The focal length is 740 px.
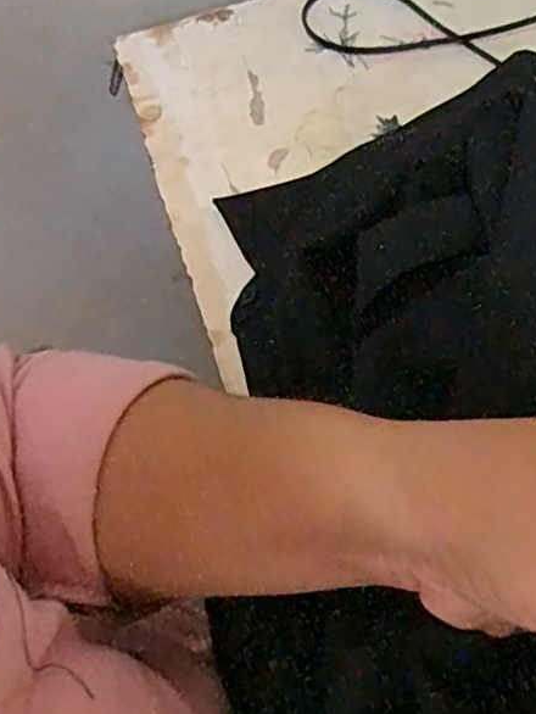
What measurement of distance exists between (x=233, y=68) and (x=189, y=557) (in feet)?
0.955

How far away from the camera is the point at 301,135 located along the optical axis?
0.405 meters

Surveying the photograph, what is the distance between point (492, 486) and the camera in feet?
0.592

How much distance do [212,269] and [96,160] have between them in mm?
217

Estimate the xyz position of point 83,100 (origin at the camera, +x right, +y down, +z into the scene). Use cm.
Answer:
(-12.0, -16.9, 48.8)

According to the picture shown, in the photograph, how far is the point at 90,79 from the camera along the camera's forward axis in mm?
474

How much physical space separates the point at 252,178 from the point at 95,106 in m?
0.163

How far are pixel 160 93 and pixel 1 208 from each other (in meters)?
0.188

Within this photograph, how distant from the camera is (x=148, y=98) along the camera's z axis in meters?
0.426

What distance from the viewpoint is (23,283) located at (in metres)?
0.614

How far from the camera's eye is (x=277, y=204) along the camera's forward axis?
0.383m

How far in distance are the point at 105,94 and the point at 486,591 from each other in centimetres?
41.4

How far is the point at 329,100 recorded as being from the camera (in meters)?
0.412

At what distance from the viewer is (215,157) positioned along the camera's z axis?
1.330 ft

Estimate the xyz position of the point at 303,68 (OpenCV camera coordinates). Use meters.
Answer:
(0.021, -0.170, 0.422)

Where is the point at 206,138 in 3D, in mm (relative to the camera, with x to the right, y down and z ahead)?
(-34, -122, 409)

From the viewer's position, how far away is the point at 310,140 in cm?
40.3

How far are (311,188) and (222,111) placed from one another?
7.9 cm

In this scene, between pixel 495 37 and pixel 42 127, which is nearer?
pixel 495 37

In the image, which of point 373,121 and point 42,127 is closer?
point 373,121
